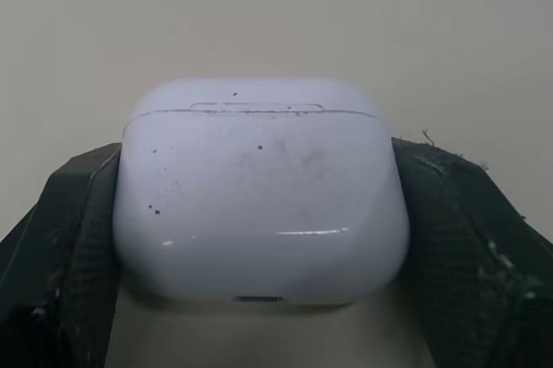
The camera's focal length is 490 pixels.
Prompt: Is the breadth of the white earbud case smaller than 2 centimetres?
Response: No.

